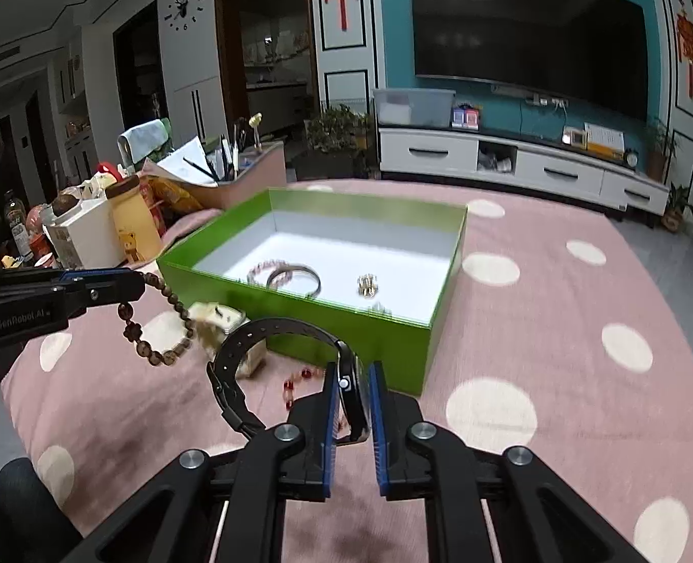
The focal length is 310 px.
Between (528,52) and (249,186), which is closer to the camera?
(249,186)

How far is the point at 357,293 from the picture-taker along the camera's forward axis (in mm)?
330

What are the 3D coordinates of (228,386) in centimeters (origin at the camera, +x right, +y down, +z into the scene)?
(-5.4, 4.8, 13.2)

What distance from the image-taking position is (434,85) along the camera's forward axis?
5.683 ft

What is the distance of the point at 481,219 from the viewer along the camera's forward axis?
0.47 meters

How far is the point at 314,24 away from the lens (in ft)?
5.49

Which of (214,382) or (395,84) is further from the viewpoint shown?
(395,84)

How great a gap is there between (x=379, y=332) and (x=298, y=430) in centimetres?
12.7

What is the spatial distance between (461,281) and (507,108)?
1.97m

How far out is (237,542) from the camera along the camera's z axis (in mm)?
38

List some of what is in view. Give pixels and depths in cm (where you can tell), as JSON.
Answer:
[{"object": "black watch", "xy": [278, 368], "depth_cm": 25.4}, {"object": "wooden bead bracelet", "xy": [156, 325]}]

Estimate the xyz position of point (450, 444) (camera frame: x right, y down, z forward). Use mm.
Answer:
(25, 39, 66)

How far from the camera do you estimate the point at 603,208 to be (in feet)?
4.80

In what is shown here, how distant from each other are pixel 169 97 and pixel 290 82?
1.52m

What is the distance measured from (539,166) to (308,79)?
125.77 inches

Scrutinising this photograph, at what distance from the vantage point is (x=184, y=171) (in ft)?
1.56

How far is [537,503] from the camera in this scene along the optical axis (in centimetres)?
4.2

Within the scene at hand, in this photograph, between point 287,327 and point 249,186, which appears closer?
point 287,327
